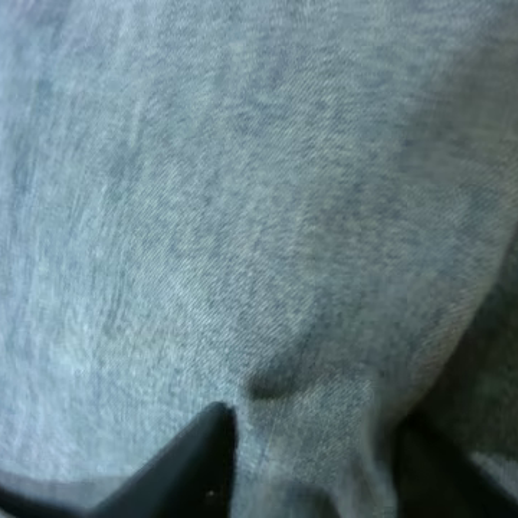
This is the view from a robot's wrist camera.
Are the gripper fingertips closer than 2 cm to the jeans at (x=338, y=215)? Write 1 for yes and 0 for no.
0

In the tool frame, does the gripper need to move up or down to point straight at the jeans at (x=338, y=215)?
up

